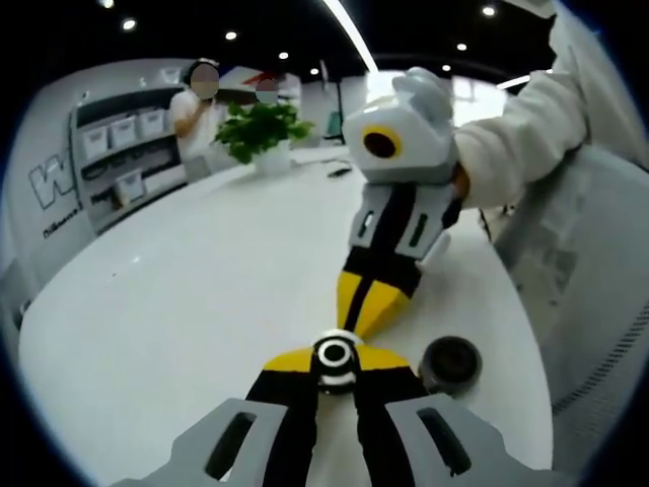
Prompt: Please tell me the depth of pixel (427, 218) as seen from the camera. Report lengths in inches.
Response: 5.5

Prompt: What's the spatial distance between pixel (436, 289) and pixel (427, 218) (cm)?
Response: 8.2

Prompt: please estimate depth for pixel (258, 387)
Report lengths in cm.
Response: 6.6

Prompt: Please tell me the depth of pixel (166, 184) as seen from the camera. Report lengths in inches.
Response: 70.7

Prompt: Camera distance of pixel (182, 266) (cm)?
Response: 25.4

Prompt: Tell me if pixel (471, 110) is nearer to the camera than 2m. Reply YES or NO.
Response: NO.

